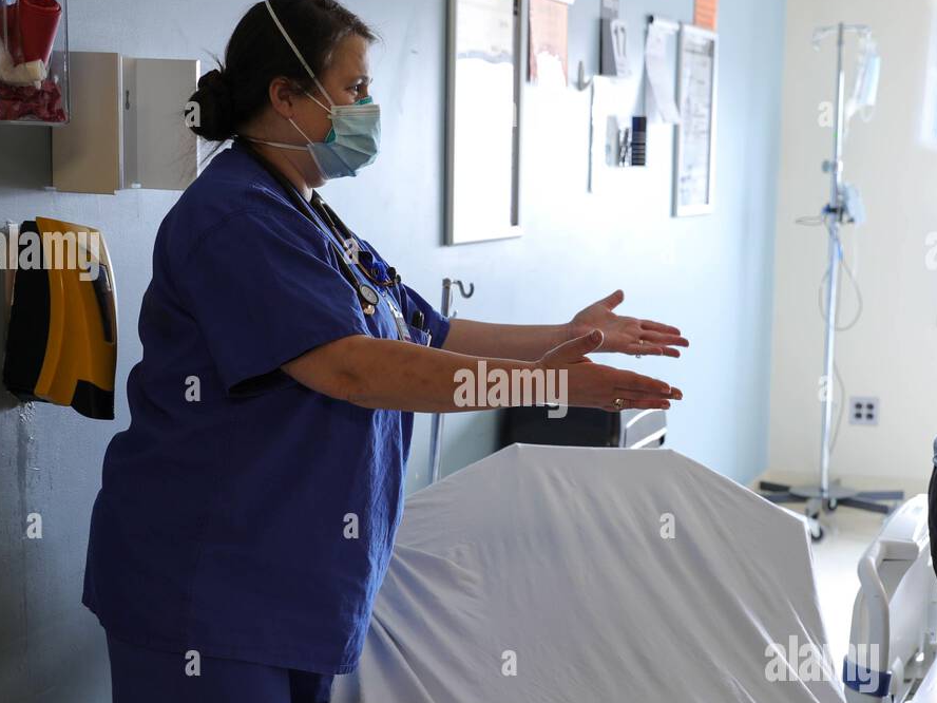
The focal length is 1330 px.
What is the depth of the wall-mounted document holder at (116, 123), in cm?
188.7
